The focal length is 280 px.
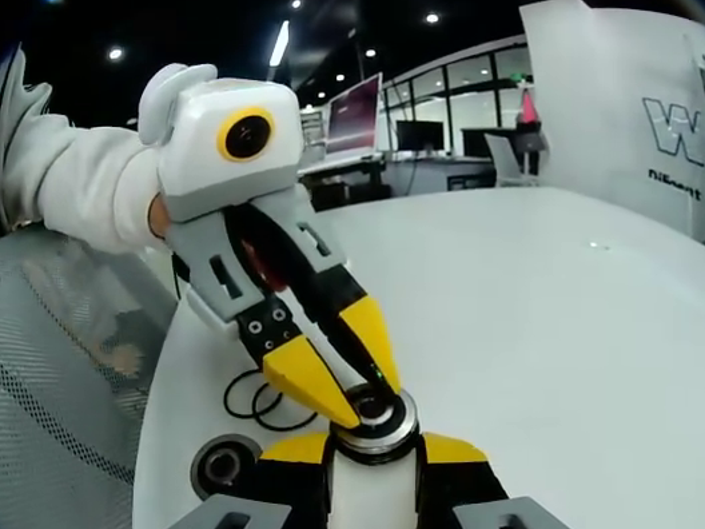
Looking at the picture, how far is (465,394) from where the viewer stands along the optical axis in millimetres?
142

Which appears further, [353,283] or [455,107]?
[455,107]

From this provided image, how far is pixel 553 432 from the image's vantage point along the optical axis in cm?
10.2

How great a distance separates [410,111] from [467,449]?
4.564 meters

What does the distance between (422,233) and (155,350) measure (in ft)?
1.279

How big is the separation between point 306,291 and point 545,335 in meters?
0.177

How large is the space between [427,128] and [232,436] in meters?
2.734

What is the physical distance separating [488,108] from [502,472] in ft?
11.684

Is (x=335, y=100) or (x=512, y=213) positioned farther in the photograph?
(x=335, y=100)

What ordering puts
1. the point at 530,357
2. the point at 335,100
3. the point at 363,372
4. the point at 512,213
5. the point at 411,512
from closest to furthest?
the point at 411,512
the point at 363,372
the point at 530,357
the point at 512,213
the point at 335,100

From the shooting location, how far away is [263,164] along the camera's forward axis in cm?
12.0

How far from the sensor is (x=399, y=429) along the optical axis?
0.355ft

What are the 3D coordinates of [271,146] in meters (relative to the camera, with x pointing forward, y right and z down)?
(0.118, -0.037, -0.055)

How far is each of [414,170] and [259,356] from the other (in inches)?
85.14

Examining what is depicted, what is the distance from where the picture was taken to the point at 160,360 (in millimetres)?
201

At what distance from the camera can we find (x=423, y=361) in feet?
0.568

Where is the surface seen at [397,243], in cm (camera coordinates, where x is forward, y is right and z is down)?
(38.6, 6.1, -2.9)

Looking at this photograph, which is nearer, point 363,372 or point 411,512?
point 411,512

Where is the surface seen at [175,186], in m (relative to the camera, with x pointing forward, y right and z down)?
(0.100, -0.075, -0.035)

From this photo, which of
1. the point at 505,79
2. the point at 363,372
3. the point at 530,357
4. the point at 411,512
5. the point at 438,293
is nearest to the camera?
the point at 411,512

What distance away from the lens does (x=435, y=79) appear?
125.70 inches

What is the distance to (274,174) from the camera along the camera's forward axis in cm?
12.9

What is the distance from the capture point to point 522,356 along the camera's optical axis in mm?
160
